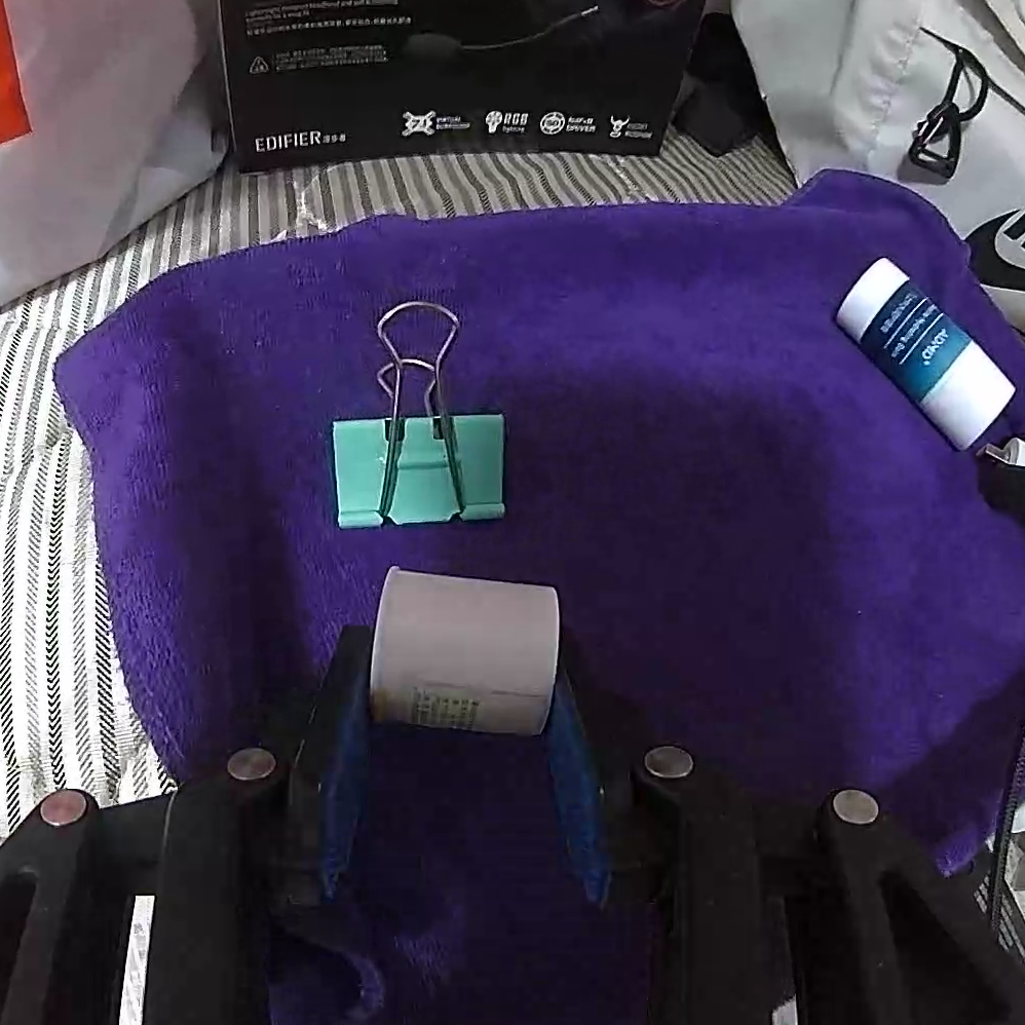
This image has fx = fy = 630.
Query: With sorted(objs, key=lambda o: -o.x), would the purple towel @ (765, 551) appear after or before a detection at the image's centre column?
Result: before
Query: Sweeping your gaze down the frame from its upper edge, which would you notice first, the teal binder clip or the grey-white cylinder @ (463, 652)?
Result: the teal binder clip
